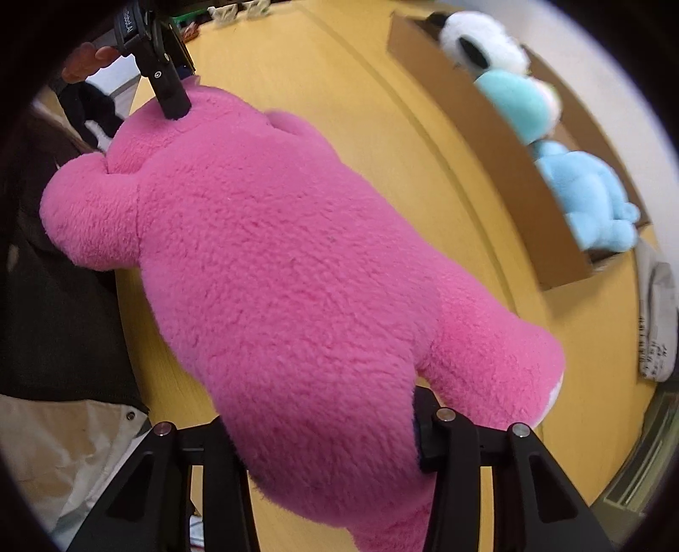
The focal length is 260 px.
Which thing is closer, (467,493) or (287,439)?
(467,493)

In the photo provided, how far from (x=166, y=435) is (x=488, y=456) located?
0.11m

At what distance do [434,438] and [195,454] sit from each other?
8.1cm

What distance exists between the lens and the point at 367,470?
0.214ft

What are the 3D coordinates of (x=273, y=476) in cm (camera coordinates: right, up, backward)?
(-2.2, -6.0, -6.7)

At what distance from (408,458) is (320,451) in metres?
0.03

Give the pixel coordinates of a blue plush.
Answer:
(590, 199)

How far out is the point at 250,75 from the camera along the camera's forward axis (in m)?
0.32

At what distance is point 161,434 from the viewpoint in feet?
0.21

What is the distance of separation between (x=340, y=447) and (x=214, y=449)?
0.129 ft

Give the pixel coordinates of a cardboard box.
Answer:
[487, 140]

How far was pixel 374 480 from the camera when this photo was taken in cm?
6.5

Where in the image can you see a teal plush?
[514,101]

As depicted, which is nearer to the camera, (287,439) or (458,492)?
(458,492)

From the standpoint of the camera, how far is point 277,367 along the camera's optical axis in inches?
2.80

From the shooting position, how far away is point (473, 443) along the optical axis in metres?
0.06

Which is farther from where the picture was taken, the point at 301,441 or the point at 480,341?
the point at 480,341

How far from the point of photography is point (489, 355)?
0.352ft

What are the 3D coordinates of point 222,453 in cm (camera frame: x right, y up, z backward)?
(-3.6, -4.9, -6.3)

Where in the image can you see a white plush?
(479, 43)

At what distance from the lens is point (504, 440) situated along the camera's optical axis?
0.07m
